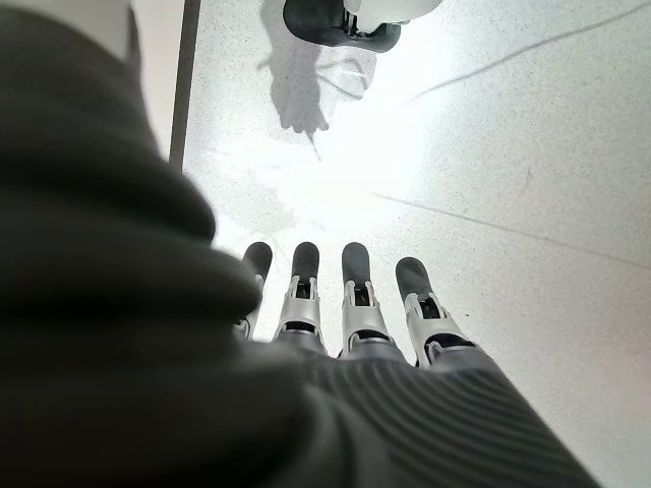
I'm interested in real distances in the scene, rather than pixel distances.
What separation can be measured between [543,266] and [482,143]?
27.3 cm

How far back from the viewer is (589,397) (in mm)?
666

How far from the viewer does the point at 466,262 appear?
0.599 metres

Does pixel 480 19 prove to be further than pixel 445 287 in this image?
No

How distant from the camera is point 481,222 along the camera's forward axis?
0.571 m

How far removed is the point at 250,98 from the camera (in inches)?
20.93

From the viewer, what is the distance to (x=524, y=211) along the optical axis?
21.93 inches

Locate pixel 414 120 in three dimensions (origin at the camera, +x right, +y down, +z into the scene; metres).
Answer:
(0.201, -0.220, 0.528)

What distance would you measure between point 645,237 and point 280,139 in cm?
70.0

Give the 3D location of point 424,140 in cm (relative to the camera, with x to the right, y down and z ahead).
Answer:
(22.2, -18.7, 53.8)

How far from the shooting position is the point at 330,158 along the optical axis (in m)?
0.557

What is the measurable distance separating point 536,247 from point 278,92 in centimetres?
56.1

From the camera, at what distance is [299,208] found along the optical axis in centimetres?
59.0

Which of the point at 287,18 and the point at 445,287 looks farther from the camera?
the point at 445,287

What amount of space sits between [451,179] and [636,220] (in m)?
0.345

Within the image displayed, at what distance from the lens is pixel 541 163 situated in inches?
20.81

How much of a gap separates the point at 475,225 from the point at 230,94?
1.676ft

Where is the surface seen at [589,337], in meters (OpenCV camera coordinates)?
(0.604, 0.190, 0.620)

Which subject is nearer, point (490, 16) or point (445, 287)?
point (490, 16)

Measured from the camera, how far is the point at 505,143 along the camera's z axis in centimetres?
52.6

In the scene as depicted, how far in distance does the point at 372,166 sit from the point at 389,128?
69mm
